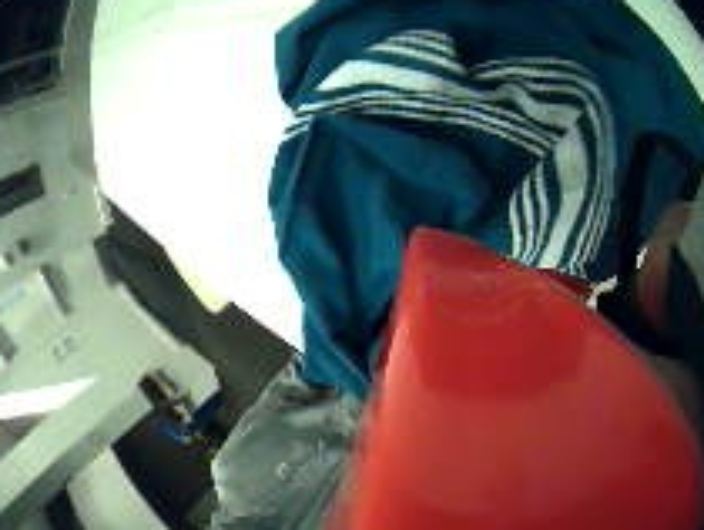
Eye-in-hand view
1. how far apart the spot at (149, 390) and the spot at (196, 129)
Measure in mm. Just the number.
2873
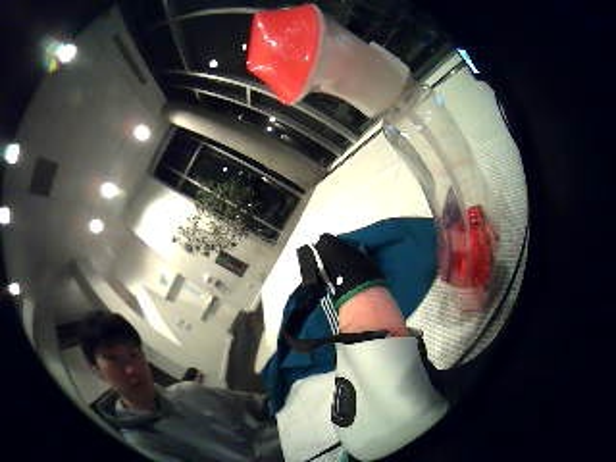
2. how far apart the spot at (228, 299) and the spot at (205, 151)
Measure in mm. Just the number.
3386
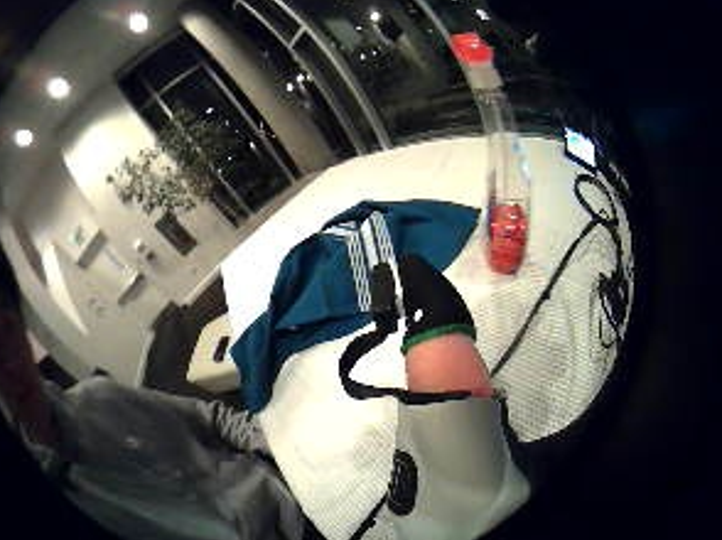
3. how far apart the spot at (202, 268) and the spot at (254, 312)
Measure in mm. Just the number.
2798
